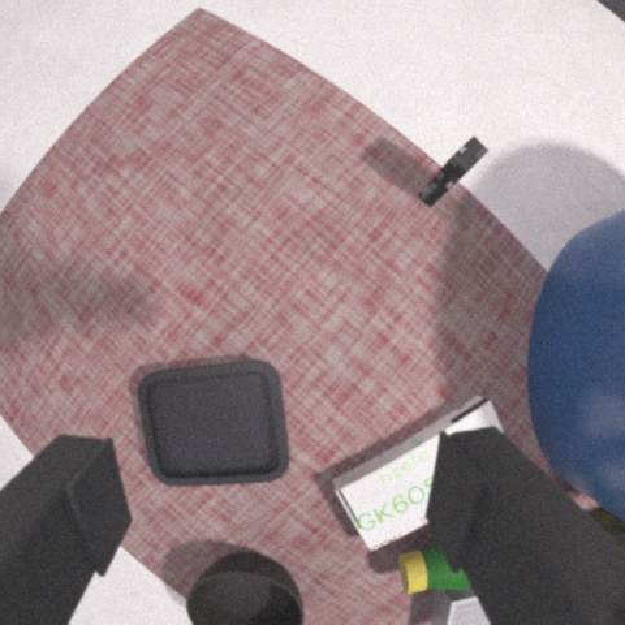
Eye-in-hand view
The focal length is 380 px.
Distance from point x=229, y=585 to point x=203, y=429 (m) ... 0.130
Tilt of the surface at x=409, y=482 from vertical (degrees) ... 90
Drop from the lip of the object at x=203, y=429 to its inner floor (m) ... 0.009
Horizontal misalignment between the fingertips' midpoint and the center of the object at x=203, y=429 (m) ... 0.059
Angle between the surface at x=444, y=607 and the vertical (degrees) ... 2
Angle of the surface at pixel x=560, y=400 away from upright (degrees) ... 3
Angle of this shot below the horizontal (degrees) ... 87
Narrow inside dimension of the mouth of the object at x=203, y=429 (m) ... 0.067
